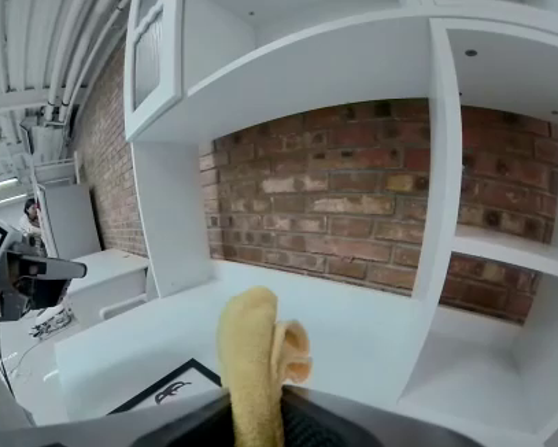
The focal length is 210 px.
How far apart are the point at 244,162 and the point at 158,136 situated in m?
0.286

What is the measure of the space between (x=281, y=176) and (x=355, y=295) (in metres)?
0.406

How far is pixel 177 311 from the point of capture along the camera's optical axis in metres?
0.508

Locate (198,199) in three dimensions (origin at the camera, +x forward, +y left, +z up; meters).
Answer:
(0.744, 0.293, 0.097)

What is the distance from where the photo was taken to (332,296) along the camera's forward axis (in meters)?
0.506

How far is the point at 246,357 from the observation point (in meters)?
0.082

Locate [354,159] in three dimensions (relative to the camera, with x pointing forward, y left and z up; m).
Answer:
(0.533, -0.191, 0.168)

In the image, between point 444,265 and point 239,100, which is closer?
point 444,265

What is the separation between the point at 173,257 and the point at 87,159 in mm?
2450

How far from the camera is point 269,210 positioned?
27.34 inches

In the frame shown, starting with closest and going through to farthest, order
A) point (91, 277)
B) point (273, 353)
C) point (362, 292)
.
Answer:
point (273, 353), point (362, 292), point (91, 277)

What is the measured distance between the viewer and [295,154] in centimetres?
61.9

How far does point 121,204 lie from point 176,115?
1409 mm

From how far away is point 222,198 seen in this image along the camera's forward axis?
804 millimetres

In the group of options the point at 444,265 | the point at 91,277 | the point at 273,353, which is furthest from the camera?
the point at 91,277

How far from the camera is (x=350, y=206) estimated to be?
0.551m

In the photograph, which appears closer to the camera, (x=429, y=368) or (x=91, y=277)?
(x=429, y=368)

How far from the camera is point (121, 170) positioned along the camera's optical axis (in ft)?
4.405

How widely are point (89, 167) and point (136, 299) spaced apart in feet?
6.404

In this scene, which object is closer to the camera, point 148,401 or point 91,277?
point 148,401

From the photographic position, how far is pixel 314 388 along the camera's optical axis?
0.256m

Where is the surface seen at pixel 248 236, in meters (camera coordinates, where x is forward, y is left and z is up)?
(0.758, 0.110, -0.046)

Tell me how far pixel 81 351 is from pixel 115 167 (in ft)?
5.097
